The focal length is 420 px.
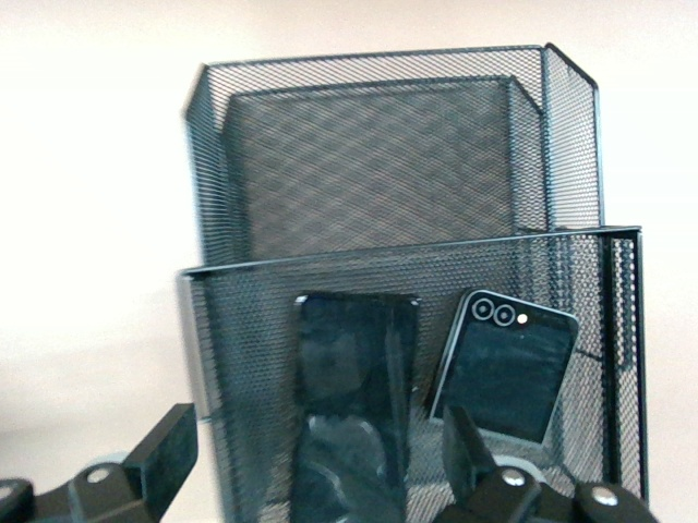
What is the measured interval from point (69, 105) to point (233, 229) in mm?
184

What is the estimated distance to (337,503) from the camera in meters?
0.247

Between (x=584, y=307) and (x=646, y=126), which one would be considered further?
(x=646, y=126)

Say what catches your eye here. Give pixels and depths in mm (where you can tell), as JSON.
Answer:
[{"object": "black mesh basket", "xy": [404, 252]}, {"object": "long slim black phone", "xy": [354, 381], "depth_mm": 244}, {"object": "small squarish black phone", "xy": [508, 365], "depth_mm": 241}]

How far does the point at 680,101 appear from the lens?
0.381 metres

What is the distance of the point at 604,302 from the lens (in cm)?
25.9

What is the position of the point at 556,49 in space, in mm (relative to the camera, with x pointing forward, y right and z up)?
(284, 139, 145)

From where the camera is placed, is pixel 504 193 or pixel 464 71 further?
pixel 504 193

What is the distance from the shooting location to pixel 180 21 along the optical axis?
1.146 feet

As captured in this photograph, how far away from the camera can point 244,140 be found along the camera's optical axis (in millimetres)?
357

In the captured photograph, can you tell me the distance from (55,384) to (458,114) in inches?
16.69

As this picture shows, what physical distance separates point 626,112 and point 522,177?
0.120 m

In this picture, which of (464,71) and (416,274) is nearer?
(416,274)

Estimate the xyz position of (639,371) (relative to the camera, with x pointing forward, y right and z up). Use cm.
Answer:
(24.0, 16.5, -6.2)

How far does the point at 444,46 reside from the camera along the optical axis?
0.365m

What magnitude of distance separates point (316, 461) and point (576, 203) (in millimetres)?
235

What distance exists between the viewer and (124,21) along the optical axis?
13.64 inches

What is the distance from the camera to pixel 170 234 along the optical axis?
36.2cm
